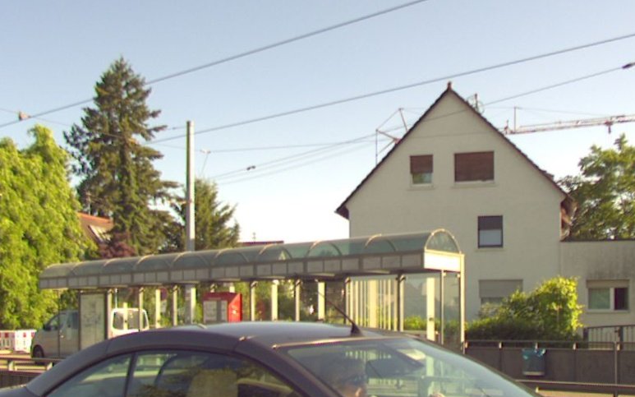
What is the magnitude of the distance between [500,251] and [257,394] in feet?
108

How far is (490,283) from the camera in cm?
3590

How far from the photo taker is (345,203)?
3766 centimetres

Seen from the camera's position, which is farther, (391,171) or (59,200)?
(59,200)

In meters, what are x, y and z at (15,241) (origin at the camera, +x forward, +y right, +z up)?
(43.44, -16.20, -2.20)

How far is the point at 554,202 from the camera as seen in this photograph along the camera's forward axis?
35628mm

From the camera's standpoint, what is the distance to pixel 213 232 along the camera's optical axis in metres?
64.9

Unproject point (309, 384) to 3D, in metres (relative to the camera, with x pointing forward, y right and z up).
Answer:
(4.18, -0.04, -0.93)

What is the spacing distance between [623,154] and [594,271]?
23546 mm

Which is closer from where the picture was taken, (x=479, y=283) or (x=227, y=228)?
(x=479, y=283)

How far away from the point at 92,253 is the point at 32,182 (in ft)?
30.1

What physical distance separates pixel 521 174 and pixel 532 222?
2.07m

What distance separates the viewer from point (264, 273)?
17.0 metres

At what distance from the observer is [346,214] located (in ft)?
127

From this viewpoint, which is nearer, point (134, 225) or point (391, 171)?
point (391, 171)

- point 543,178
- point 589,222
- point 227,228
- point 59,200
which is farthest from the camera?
point 227,228

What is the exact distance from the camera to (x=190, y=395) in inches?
148

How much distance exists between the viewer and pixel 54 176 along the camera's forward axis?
49481 mm

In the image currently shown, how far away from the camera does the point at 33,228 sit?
4634cm

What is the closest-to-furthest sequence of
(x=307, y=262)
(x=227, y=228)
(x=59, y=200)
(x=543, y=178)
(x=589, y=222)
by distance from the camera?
(x=307, y=262) < (x=543, y=178) < (x=59, y=200) < (x=589, y=222) < (x=227, y=228)

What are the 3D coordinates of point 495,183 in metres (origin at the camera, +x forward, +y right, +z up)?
(36.41, 7.75, 0.55)

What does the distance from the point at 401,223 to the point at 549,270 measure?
6.67 metres

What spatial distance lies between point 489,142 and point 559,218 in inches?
174
